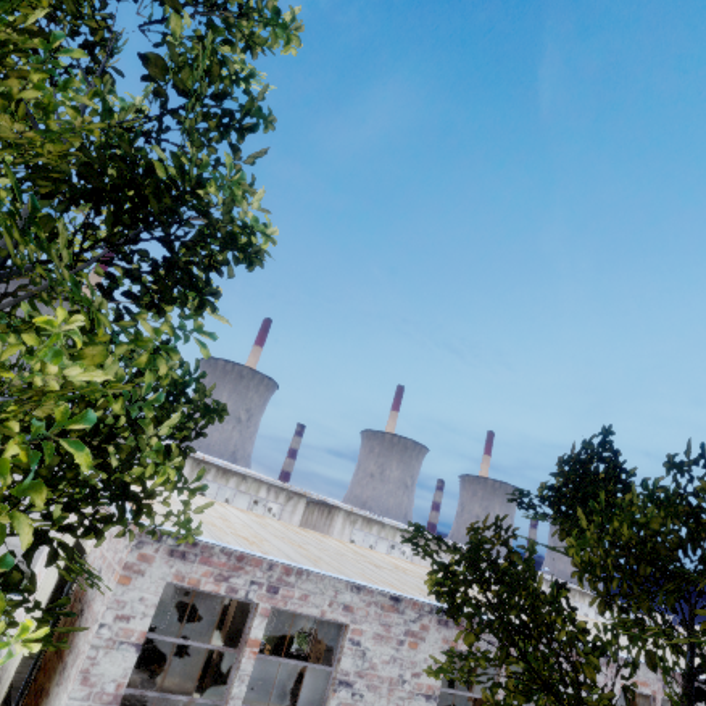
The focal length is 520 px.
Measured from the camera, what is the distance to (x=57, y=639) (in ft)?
33.0

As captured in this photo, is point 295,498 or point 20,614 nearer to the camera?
point 20,614

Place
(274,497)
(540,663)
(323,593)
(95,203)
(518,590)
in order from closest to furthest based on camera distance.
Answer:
(95,203), (518,590), (540,663), (323,593), (274,497)

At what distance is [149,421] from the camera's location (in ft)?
18.2

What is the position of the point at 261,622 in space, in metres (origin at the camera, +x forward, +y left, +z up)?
(9.29, 1.61, -4.73)

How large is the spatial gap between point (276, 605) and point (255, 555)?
1115 millimetres

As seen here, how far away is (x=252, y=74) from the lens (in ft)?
20.2

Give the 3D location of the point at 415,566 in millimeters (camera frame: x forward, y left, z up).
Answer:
(17179, -2024, -6951)

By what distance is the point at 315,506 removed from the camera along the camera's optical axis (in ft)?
125

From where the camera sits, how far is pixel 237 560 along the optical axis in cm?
923

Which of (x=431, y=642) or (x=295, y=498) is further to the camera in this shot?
(x=295, y=498)

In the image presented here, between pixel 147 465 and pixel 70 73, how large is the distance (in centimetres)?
436

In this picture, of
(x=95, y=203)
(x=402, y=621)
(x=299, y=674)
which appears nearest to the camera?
(x=95, y=203)

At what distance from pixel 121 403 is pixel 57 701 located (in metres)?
5.86

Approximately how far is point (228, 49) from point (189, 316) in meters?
3.12

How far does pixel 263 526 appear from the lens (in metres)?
13.3

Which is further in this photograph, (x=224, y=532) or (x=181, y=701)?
(x=181, y=701)

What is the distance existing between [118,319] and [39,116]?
2.71 m

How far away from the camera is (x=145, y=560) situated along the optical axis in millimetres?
8462

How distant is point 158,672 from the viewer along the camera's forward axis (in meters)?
17.8

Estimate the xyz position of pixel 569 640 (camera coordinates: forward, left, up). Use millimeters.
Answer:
(6955, -2854, -3776)

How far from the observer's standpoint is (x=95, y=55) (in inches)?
224

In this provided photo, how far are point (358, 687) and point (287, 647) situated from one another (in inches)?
452
